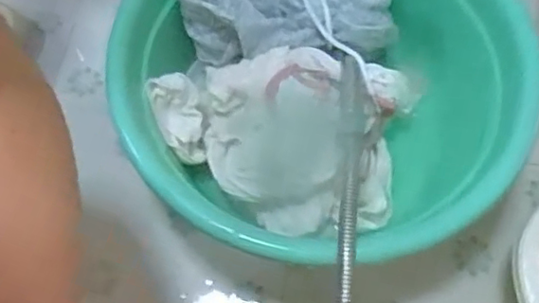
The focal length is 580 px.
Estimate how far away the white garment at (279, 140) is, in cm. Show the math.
Edge pixels: (148, 95), (412, 95)
Physical size ≈ 26.7 cm
Apparent size = 412 - 148 = 264 px
Depth = focal length * physical size / apparent size = 580 * 26.7 / 264 = 58.7 cm
